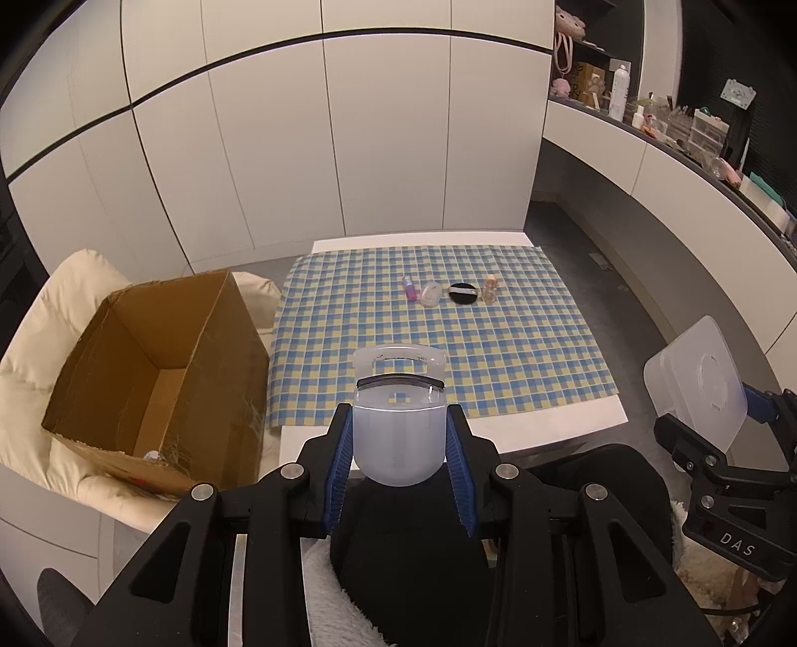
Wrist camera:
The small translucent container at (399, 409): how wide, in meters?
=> My estimate is 0.036 meters.
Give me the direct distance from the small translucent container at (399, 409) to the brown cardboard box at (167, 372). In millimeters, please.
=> Close to 635 millimeters.
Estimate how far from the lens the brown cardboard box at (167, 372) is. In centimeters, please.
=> Looks like 51.4 centimeters.
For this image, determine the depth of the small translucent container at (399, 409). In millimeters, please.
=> 109 millimeters.
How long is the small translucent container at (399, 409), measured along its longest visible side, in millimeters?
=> I'd guess 58 millimeters.
